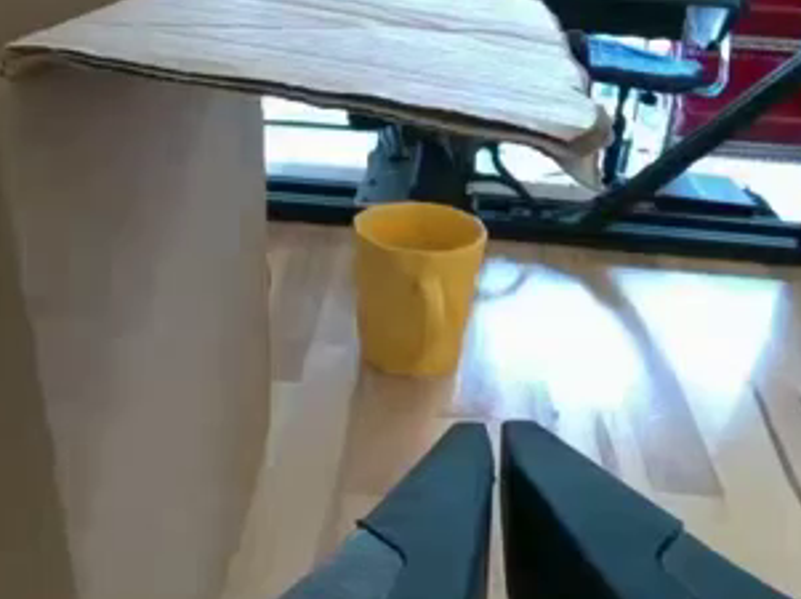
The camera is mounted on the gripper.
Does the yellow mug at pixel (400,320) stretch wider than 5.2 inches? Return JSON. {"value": false}
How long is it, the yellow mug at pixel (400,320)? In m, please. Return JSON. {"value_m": 0.11}
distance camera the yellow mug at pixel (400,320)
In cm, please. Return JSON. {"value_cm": 55}
